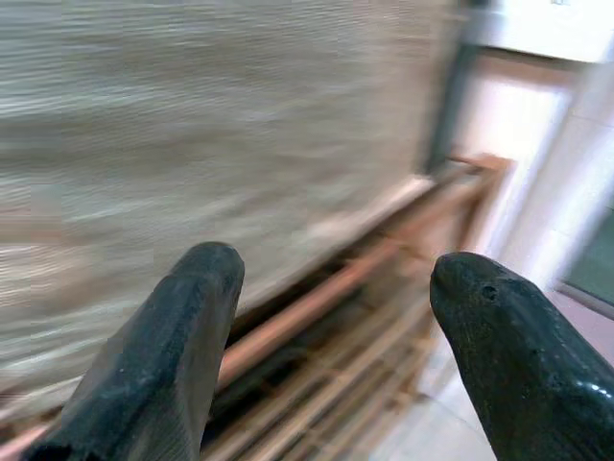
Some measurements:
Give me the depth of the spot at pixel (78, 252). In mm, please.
Relative to the camera, the spot at pixel (78, 252) sits at a depth of 159 millimeters.
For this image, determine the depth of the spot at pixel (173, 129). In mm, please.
As far as I can tell, the spot at pixel (173, 129) is 162 millimeters from the camera.
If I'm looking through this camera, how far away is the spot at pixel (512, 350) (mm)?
From where the picture was taken, the spot at pixel (512, 350) is about 66 millimeters away.
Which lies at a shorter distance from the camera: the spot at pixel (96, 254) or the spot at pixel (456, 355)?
Of the spot at pixel (456, 355) and the spot at pixel (96, 254), the one nearer the lens is the spot at pixel (456, 355).
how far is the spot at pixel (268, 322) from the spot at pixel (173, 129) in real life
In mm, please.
The distance of the spot at pixel (173, 129) from the spot at pixel (268, 322) is about 161 millimeters.
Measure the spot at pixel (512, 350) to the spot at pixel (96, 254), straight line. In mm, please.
As the crow flies, the spot at pixel (512, 350) to the spot at pixel (96, 254) is 161 millimeters.
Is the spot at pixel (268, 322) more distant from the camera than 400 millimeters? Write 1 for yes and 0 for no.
0
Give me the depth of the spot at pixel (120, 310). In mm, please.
The camera sees the spot at pixel (120, 310) at a depth of 184 millimeters.
